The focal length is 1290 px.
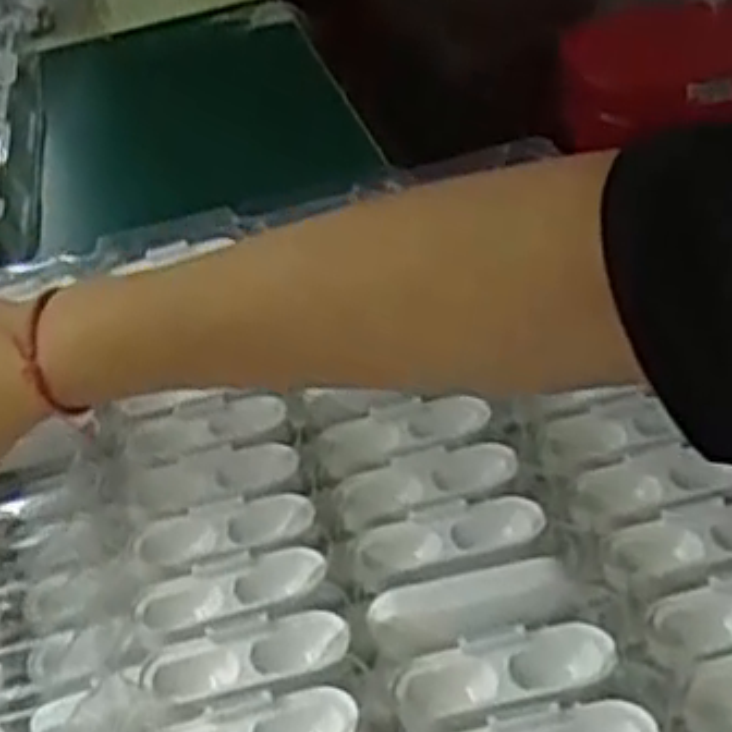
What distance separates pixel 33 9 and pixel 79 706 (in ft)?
3.02

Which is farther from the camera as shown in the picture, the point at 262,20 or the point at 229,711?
the point at 262,20

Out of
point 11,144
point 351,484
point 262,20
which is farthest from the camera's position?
point 262,20

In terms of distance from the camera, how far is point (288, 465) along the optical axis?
1.610ft

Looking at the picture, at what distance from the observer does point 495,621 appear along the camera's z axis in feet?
1.33

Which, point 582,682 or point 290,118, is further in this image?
point 290,118

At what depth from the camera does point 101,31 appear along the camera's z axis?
1.21 metres

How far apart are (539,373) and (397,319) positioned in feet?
0.15

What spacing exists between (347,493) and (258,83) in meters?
0.77

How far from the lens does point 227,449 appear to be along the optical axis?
0.50 meters

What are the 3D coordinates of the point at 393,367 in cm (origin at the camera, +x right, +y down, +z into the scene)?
(0.9, 0.0, 41.6)

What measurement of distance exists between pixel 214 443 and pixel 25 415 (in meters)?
0.10

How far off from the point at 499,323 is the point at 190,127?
86.1cm

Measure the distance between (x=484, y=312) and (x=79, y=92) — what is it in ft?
2.93

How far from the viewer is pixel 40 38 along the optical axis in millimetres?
1174

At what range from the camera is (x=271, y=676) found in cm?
40.4

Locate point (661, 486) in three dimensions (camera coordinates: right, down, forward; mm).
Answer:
(101, 41, 454)

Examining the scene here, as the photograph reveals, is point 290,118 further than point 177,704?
Yes

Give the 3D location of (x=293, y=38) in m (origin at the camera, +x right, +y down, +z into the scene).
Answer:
(-0.065, -0.293, 1.134)

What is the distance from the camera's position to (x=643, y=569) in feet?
1.39

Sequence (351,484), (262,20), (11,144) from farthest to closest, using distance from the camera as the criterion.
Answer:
1. (262,20)
2. (11,144)
3. (351,484)

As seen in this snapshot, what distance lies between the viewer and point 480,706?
1.257 feet

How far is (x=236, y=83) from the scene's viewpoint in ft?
3.85
